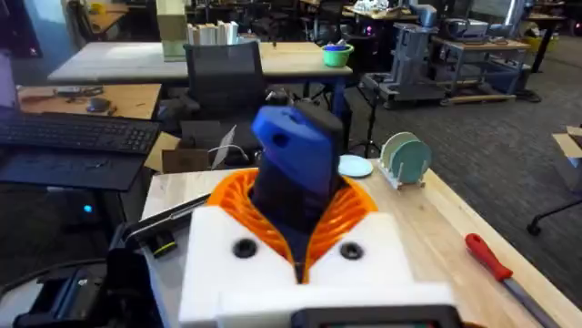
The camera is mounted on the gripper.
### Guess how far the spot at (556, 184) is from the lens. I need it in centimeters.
249.5 cm

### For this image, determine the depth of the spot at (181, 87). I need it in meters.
2.076 m

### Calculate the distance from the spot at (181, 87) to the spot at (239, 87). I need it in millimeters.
608 mm

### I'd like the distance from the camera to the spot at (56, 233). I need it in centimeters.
186.6 cm

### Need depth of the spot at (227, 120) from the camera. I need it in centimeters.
158.6 cm

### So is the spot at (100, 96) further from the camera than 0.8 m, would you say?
yep

